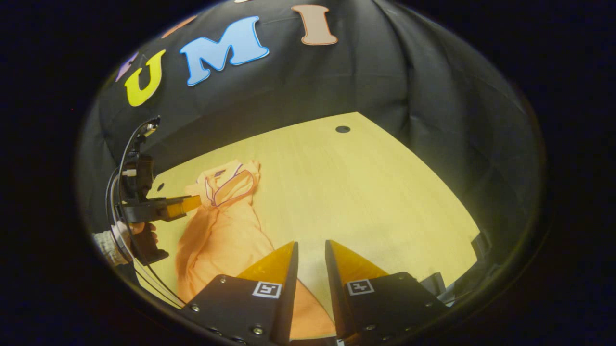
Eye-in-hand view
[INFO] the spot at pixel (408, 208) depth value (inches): 9.8
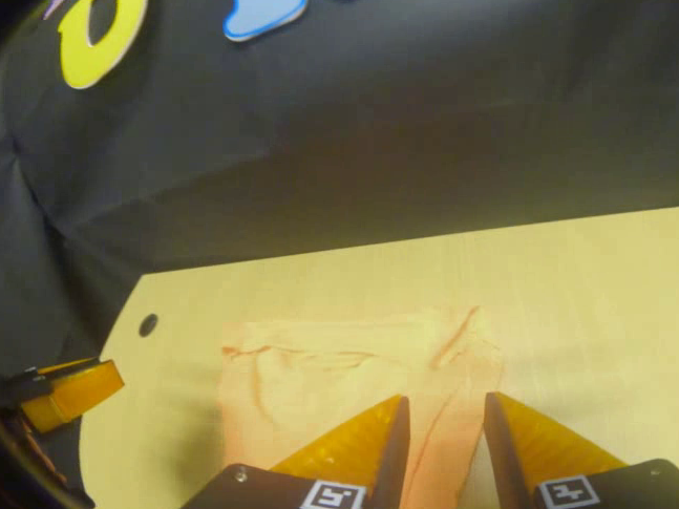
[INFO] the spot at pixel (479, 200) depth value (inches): 15.3
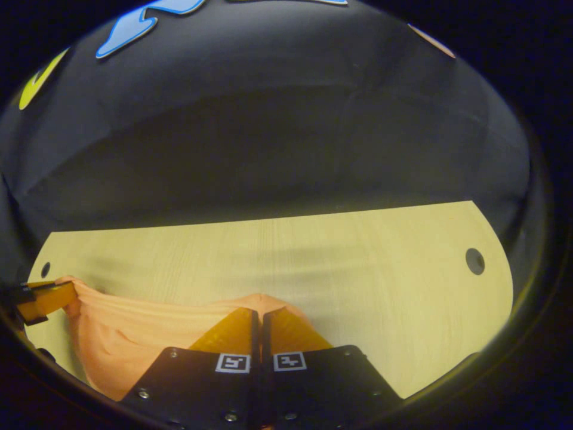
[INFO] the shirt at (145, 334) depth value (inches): 4.9
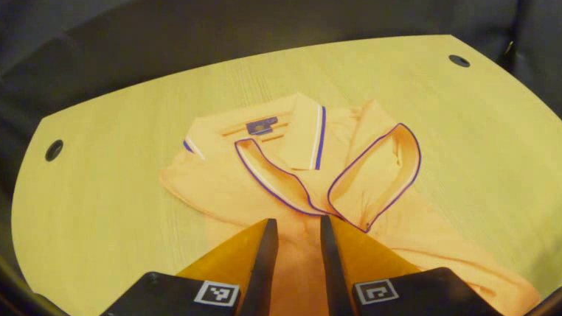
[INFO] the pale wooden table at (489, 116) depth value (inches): 11.0
